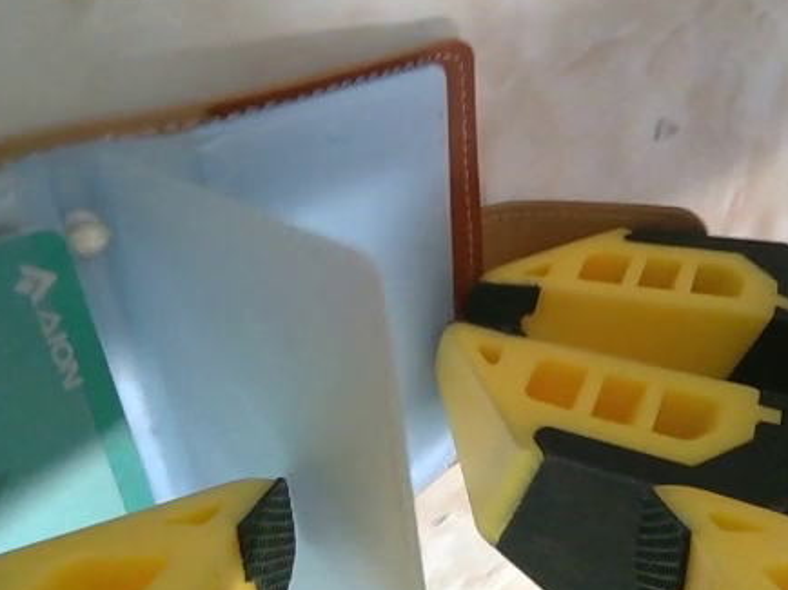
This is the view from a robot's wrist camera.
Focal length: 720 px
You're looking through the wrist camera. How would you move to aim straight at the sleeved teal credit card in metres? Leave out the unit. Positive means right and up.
(-0.06, +0.00)
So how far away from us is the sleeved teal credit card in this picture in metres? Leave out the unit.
0.10
